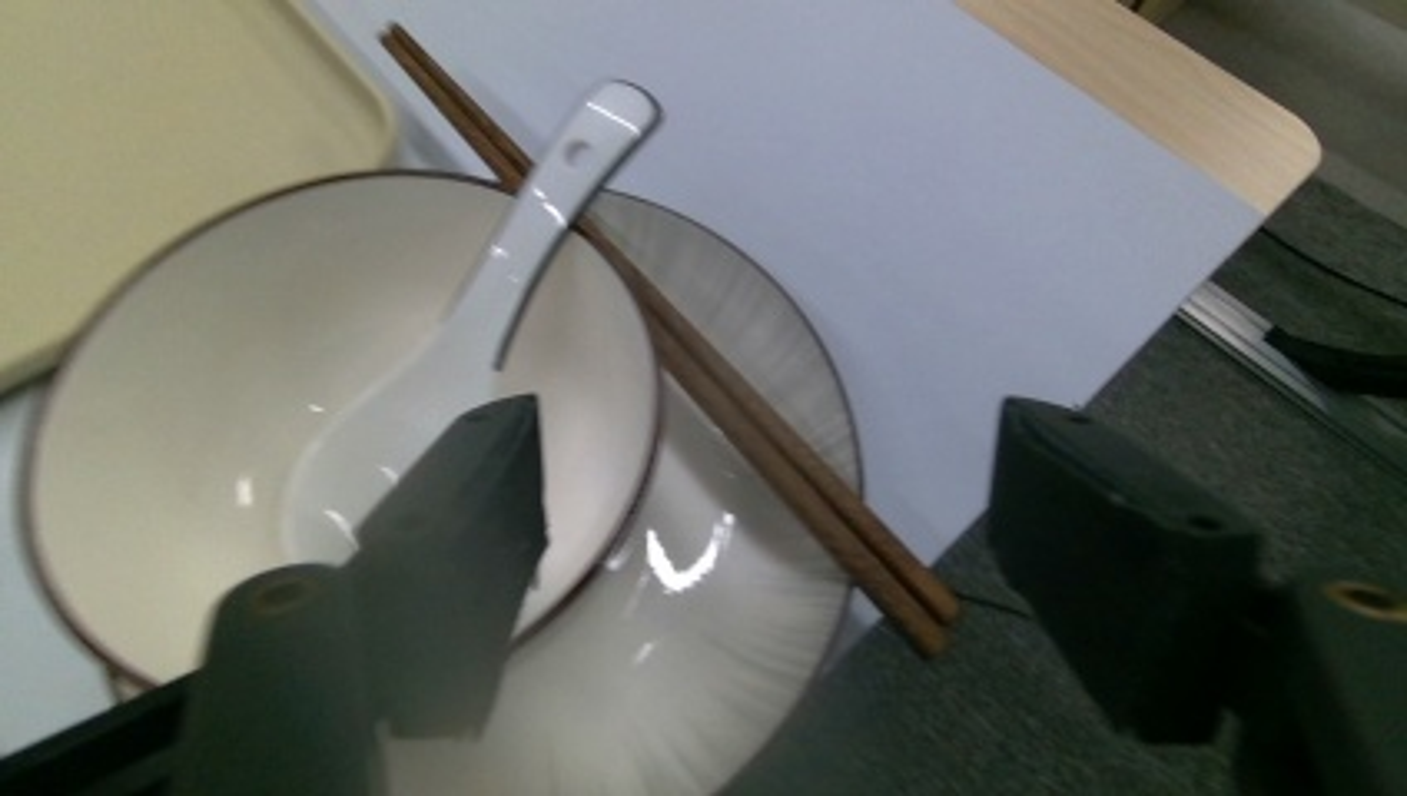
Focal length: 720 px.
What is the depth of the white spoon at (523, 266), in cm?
16.2
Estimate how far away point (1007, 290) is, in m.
0.252
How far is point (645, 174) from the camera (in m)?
0.262
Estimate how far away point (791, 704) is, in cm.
16.1
